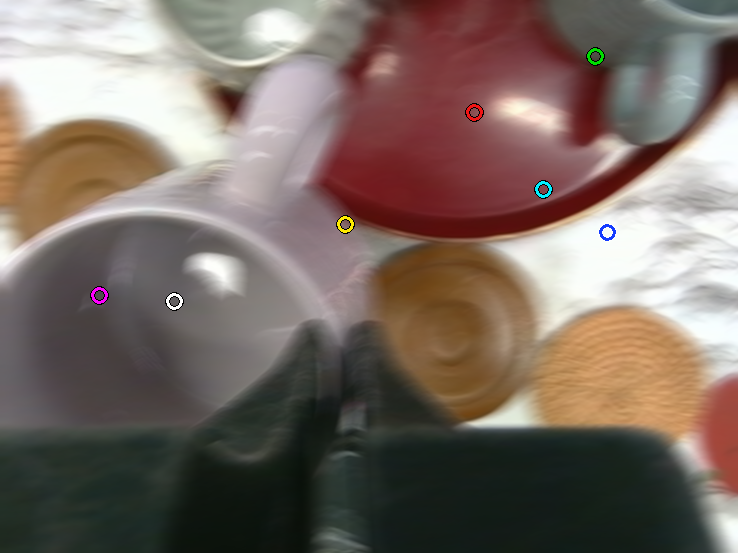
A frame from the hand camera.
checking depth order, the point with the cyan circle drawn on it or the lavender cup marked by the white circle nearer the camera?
The lavender cup marked by the white circle.

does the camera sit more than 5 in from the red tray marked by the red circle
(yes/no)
Yes.

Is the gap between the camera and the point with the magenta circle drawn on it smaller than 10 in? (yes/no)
Yes.

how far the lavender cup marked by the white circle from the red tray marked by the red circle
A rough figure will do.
8 in.

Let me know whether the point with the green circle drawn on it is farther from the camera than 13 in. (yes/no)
No.

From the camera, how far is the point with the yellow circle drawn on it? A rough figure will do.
7 in.

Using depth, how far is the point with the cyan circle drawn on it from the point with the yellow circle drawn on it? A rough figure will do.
6 in.

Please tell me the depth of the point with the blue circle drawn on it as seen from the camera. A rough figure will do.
12 in.

